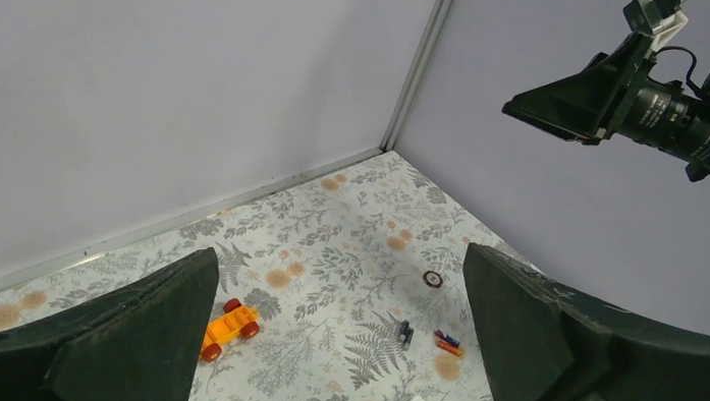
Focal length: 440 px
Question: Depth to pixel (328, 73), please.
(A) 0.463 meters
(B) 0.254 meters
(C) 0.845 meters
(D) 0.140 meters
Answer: (C)

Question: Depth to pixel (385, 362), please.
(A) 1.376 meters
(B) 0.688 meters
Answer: (B)

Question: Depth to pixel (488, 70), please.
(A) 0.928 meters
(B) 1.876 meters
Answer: (A)

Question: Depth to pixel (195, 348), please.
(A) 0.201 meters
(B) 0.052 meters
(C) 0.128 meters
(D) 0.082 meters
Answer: (C)

